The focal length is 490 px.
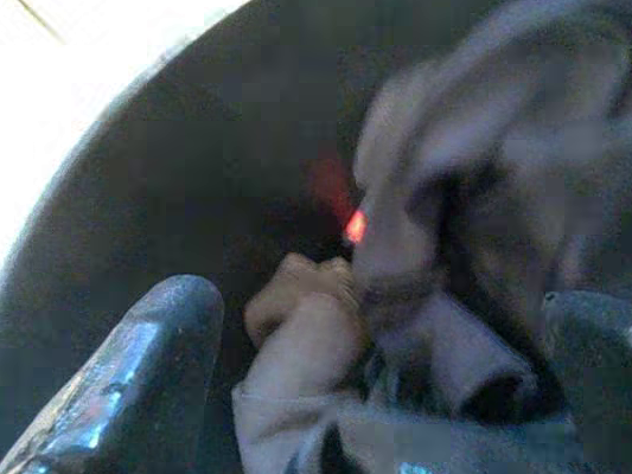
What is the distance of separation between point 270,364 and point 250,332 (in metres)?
0.04

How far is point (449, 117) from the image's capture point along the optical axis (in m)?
0.18

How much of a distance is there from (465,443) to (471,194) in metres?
0.09

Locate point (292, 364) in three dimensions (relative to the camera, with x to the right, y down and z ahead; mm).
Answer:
(-13, 71, 266)

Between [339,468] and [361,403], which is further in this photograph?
[361,403]

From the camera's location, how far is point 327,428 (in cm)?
17.7

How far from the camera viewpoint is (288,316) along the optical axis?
0.28 meters

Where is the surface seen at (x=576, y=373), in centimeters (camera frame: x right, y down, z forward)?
(4.9, 2.6, 8.7)

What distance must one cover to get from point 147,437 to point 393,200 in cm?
16.6

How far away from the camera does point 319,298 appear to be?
287 mm

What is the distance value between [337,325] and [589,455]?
0.661 ft

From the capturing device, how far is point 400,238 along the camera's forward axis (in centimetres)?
21.3

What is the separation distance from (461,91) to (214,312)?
0.13m

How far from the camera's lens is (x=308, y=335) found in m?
0.27

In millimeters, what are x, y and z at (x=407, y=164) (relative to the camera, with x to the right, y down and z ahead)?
(39, -31, 205)

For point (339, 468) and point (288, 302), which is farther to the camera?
point (288, 302)

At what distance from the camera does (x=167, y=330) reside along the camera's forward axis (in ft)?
0.25

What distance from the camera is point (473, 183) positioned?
0.580ft

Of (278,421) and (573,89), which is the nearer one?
(573,89)

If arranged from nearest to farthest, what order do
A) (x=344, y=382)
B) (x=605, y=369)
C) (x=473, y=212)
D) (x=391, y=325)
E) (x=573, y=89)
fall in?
(x=605, y=369) < (x=573, y=89) < (x=473, y=212) < (x=391, y=325) < (x=344, y=382)

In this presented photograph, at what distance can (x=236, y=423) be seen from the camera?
0.842ft

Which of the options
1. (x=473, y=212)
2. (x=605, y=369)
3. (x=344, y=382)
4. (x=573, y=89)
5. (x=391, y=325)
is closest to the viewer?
(x=605, y=369)
